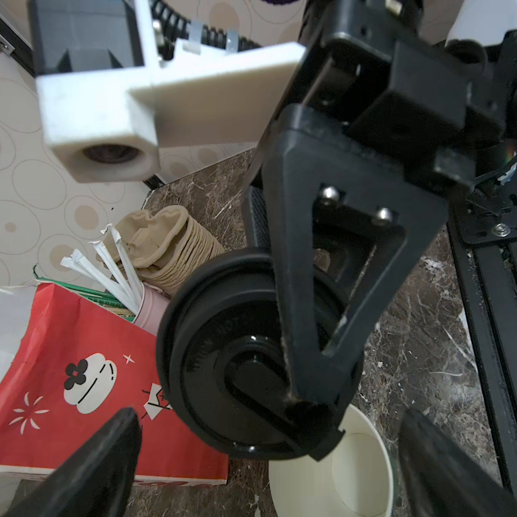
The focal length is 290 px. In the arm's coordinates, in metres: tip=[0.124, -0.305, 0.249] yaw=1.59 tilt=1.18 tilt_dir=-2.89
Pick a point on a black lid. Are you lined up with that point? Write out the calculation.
Black lid: pixel (244, 358)
Going straight down, the gripper lands at: (306, 434)
Error right in the image ≈ -0.010 m
Error up in the image ≈ 0.021 m
Image right, in the arm's axes = (cos(yaw), sin(yaw)) = (cos(1.59), sin(1.59)) = (-0.019, 1.000)
Image up, in the arm's axes = (-sin(yaw), cos(yaw)) = (-1.000, -0.019)
Move = error right × image right + error up × image up = -0.010 × (-0.019, 1.000) + 0.021 × (-1.000, -0.019) = (-0.021, -0.010) m
New position = tip + move = (0.124, -0.305) + (-0.021, -0.010) = (0.103, -0.315) m
Length of the move = √((-0.021)² + (-0.010)²) = 0.023 m
Lined up (within 0.02 m)? 0.023 ≥ 0.02, so no
